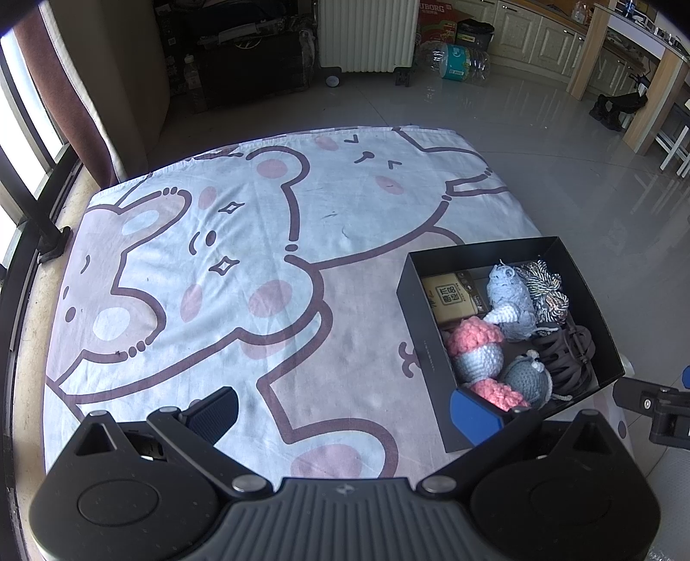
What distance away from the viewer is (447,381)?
0.795 ft

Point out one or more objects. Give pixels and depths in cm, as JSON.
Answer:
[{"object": "doll", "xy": [474, 345], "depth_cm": 24.5}, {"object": "box", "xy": [424, 345], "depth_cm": 28.1}]

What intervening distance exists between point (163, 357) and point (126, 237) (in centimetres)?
22.2

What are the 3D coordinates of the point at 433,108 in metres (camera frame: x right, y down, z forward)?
(0.304, -0.704, 0.900)

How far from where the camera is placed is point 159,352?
30.5cm

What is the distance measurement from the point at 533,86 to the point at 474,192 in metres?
1.550

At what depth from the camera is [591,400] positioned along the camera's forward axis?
0.285m

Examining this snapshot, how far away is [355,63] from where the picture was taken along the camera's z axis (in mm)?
894

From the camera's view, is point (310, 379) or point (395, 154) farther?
point (395, 154)

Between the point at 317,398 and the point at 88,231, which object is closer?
the point at 317,398

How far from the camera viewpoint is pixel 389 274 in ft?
1.154

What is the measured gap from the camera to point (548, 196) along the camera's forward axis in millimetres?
707

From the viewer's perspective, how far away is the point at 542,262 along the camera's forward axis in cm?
32.2

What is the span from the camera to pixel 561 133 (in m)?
0.929

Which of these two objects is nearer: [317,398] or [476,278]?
[317,398]

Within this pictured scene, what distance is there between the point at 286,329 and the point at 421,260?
0.482 ft

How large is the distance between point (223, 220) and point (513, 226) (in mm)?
400

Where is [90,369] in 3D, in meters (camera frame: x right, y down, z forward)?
(-0.305, 0.065, 0.295)
